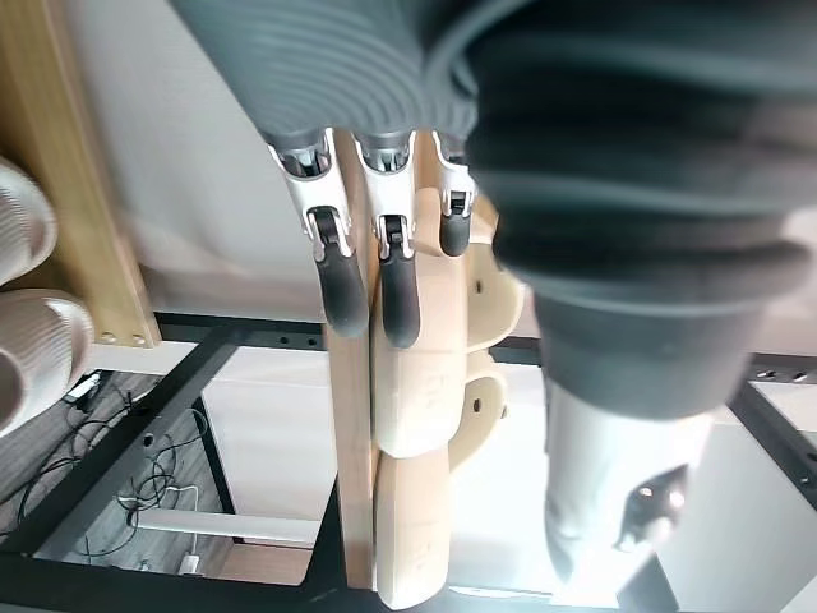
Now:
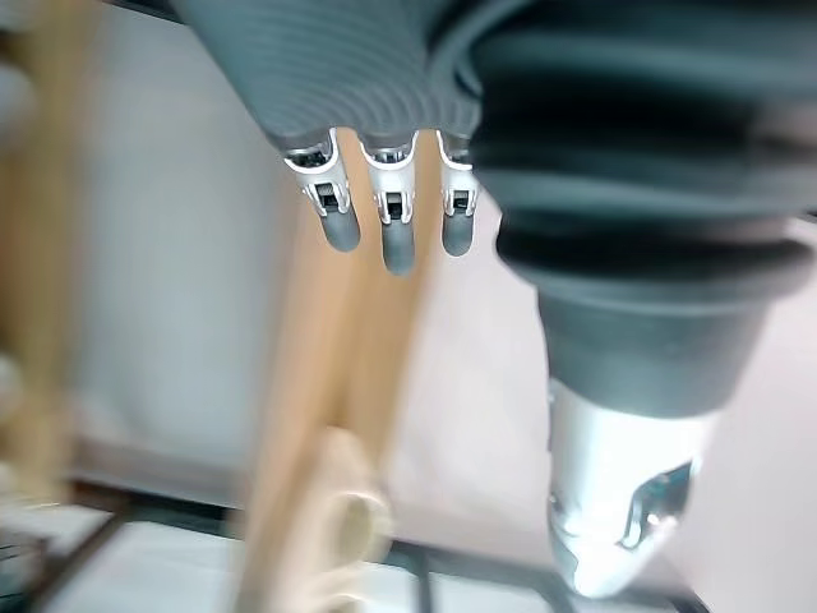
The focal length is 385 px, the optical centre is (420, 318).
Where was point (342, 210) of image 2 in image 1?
moved
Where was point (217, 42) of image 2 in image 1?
on the gripper
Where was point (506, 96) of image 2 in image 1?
on the gripper
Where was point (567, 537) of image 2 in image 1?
on the gripper
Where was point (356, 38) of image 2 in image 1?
moved
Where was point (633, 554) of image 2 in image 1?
on the gripper
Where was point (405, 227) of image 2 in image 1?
moved
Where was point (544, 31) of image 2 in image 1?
on the gripper
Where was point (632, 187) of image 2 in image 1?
on the gripper
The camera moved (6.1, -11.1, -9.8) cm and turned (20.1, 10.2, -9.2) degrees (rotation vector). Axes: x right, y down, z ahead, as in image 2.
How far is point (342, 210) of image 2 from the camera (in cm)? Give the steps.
In image 1: it moved, so can't triangulate
Estimated depth ≈ 15.5 cm
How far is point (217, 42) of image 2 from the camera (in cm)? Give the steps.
In image 1: it moves with the camera, so can't triangulate
Estimated depth ≈ 5.4 cm
